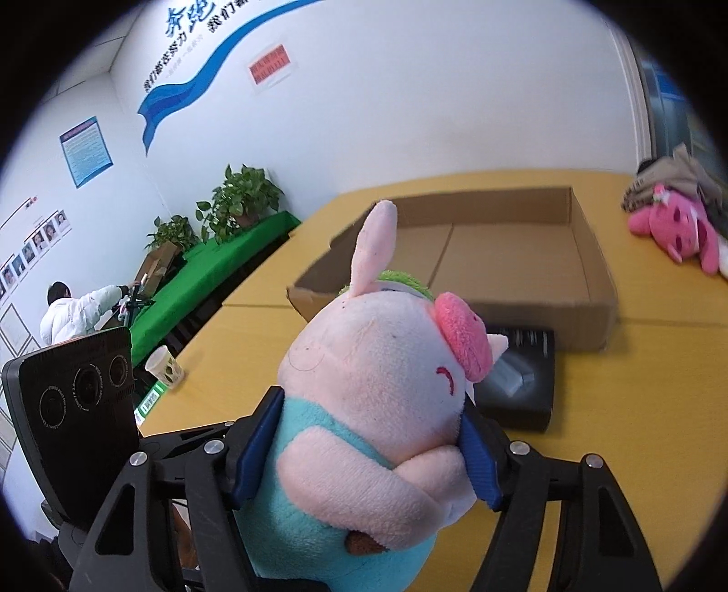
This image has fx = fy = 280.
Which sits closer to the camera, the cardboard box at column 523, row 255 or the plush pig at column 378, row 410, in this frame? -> The plush pig.
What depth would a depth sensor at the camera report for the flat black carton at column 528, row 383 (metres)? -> About 0.211 m from the camera.
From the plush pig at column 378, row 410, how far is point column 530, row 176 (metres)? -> Around 0.955 m, point to point.
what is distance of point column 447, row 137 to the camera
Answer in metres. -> It's roughly 0.854 m from the lens.
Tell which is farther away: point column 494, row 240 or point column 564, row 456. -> Point column 494, row 240 sits farther back.
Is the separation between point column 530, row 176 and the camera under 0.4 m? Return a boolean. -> False
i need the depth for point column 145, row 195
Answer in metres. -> 1.641 m, roughly.
